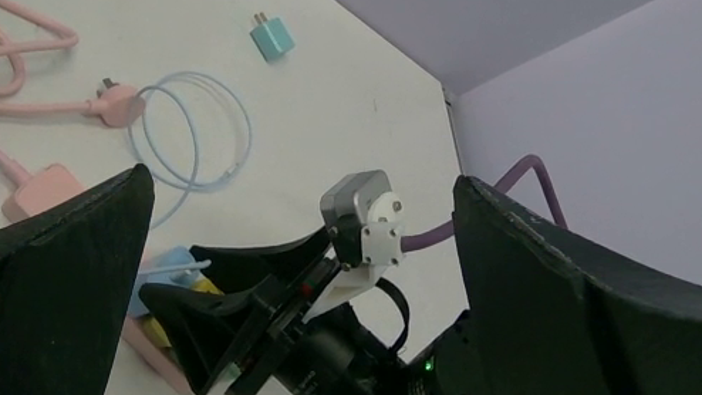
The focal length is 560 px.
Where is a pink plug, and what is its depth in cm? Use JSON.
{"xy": [118, 104], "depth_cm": 45.5}
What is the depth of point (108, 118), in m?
0.46
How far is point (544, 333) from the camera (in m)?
0.09
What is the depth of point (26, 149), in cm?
40.9
